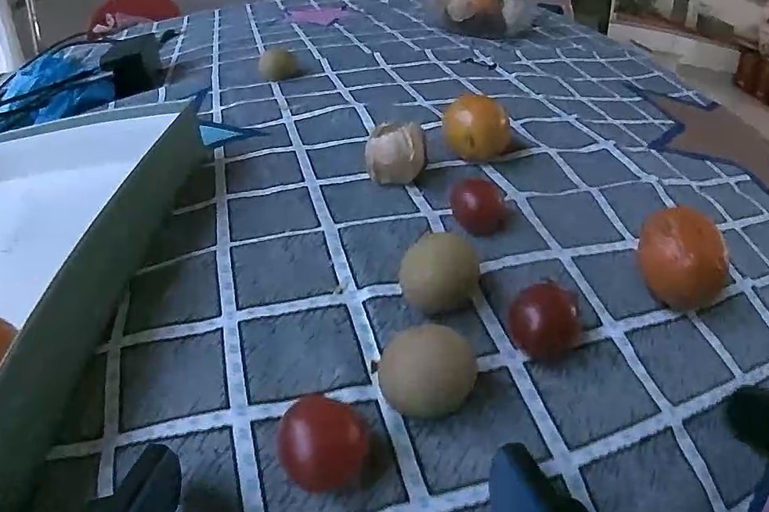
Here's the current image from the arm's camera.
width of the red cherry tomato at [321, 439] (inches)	0.9
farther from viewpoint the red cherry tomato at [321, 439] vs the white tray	white tray
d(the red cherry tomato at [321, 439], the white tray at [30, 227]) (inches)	8.0
